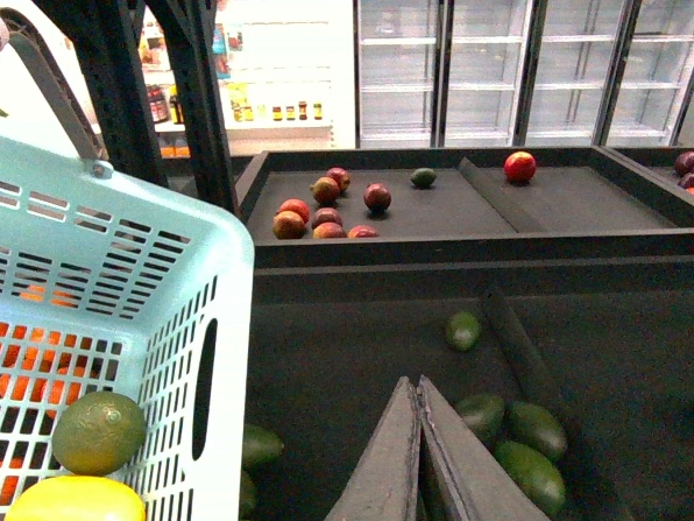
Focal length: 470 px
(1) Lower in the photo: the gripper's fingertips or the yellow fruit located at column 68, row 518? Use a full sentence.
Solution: The yellow fruit located at column 68, row 518 is lower in the photo.
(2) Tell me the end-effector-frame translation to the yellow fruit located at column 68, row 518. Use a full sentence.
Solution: Your fingertips get to the yellow fruit located at column 68, row 518 if you move the hand 8.6 inches left, 9.3 inches down and 4.8 inches forward.
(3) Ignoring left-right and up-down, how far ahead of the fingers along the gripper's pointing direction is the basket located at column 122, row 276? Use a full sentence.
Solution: The gripper's remaining advance to be level with the basket is 11.2 inches.
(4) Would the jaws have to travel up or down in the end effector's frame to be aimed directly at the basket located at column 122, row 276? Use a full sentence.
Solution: In the gripper's own frame, pointing straight at the basket located at column 122, row 276 requires the gripper to move down.
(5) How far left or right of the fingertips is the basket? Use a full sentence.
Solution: The side-to-side move that centers the gripper on the basket is 8.9 inches left.
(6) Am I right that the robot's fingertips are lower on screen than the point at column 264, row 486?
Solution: No.
